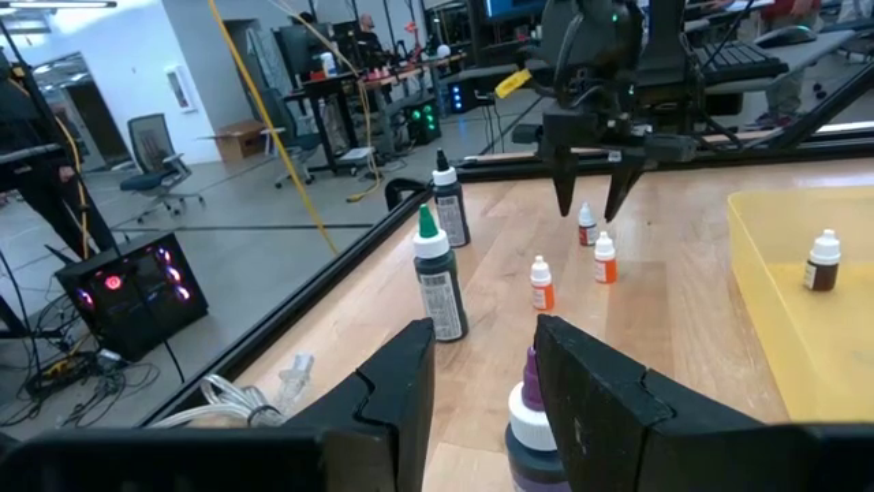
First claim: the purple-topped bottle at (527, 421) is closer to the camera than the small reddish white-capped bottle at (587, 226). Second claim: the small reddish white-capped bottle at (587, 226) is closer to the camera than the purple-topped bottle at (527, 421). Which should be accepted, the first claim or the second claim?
the first claim

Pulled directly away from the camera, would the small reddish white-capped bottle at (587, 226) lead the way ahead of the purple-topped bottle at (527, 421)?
yes

